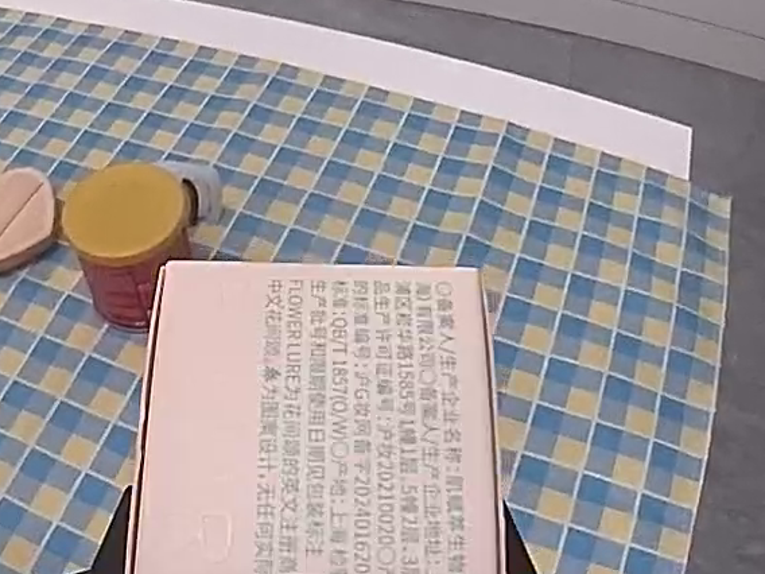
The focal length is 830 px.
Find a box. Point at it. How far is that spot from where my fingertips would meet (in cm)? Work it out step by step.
Where the fingertips would meet: at (311, 528), depth ≈ 12.9 cm
Box: at (318, 499), depth ≈ 9.2 cm
Ahead = object depth - fingertip depth = 9.2 - 12.9 = -3.7 cm
Right of the fingertips ≈ 0.1 cm
Down from the fingertips ≈ -1.4 cm
Straight-line distance = √(ahead² + right² + down²) = √((-3.7)² + 0.1² + (-1.4)²) = 4.0 cm
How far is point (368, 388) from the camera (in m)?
0.098
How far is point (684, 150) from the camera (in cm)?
46.7
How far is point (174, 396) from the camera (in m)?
0.098
